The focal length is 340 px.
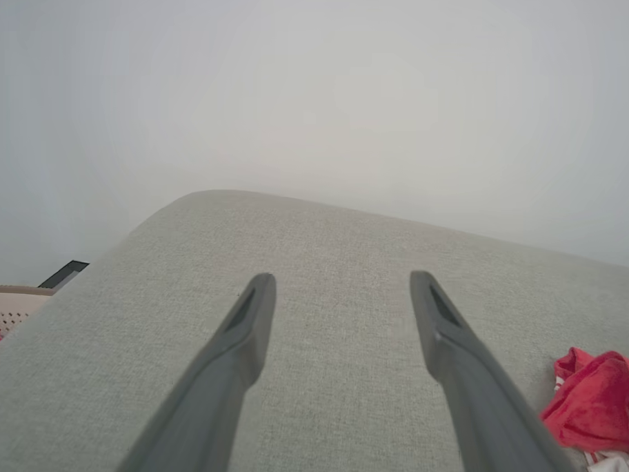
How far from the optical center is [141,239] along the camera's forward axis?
412mm

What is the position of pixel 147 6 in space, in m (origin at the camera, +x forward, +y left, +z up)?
(0.561, 0.276, 0.378)

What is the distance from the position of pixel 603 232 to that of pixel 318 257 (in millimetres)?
663

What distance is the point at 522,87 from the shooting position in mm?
535

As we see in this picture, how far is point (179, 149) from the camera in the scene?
0.694 meters

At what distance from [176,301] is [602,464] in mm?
357

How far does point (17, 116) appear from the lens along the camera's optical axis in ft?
2.276

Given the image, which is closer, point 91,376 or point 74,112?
point 91,376

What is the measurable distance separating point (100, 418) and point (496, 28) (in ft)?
2.191

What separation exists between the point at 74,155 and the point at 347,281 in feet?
2.289

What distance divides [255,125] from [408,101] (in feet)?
0.932

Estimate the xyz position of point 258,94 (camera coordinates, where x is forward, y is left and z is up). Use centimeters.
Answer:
(61.2, 10.0, 25.3)

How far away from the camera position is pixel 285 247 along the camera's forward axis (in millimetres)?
404

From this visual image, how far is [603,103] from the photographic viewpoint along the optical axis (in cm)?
52.8

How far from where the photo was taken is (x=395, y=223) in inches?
19.25

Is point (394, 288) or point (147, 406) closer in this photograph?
point (147, 406)

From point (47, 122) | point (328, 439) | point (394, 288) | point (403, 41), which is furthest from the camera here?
point (47, 122)

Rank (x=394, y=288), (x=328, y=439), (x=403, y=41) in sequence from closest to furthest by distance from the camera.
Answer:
1. (x=328, y=439)
2. (x=394, y=288)
3. (x=403, y=41)

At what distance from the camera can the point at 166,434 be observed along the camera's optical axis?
0.199ft

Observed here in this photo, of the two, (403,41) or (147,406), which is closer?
(147,406)

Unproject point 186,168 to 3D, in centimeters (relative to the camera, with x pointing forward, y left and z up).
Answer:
(71.6, 26.1, 13.8)

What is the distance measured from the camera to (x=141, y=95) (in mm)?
648

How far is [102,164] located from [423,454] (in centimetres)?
79.2
